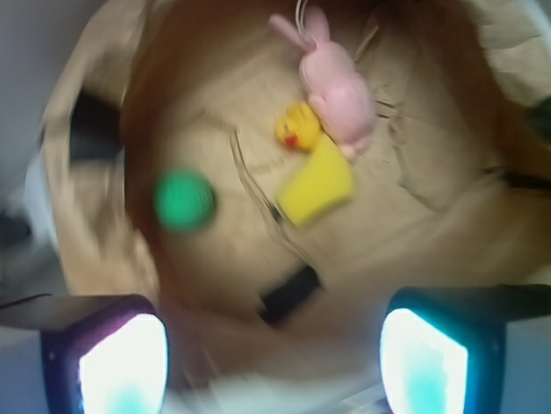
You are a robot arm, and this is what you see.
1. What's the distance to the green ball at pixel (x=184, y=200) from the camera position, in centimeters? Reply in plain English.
20 cm from the camera.
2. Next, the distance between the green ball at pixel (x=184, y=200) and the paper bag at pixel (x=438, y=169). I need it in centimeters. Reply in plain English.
Close to 18 cm.
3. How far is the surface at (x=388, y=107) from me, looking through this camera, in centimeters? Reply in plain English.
About 21 cm from the camera.
